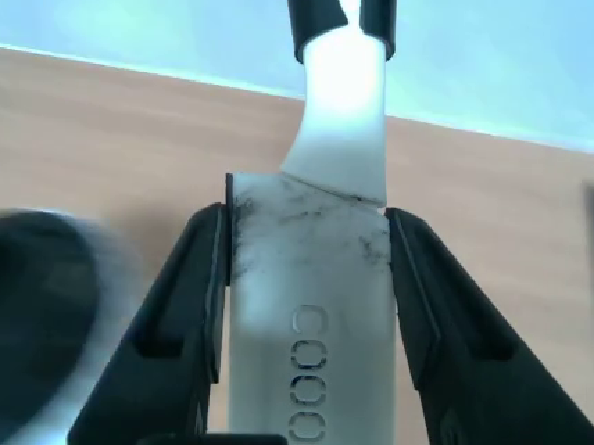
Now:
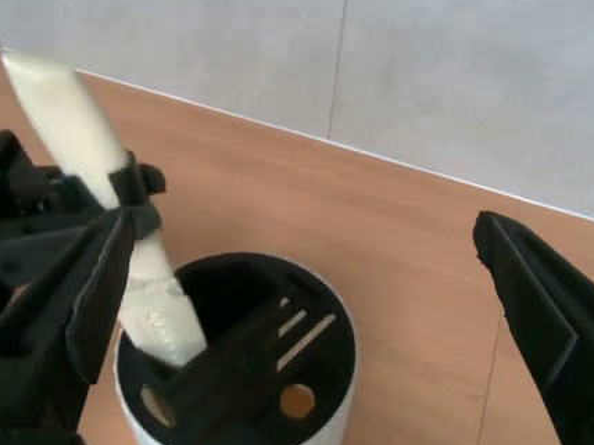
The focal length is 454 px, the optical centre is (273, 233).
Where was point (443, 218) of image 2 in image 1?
hidden
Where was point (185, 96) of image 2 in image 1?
[46, 55]
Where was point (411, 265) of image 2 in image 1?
hidden
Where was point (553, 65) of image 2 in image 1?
out of view
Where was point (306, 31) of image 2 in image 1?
out of view
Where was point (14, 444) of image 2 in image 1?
on the gripper
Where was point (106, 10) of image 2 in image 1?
out of view
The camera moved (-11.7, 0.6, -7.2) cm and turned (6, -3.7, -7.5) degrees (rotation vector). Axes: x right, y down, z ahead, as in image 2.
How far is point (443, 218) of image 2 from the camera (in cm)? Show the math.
Same point in image 1: hidden, so can't triangulate
Estimated depth ≈ 66.0 cm
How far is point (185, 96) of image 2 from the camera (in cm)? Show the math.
Same point in image 1: (46, 55)
Lens distortion: small
With the camera's turn undone = (46, 55) rotated by (-6, 3.7, 7.5) degrees = (109, 88)
Parallax in x = 109 - 185 = -76 px
Pixels from centre = 109 - 273 = -164 px
Depth = (focal length · move right - pixels from centre · move ahead) / parallax = (454 · (-11.7) - (-164) · (-7.2)) / (-76) = (-5311.8 - 1180.8) / (-76) = -6492.6 / (-76) = 85.4 cm
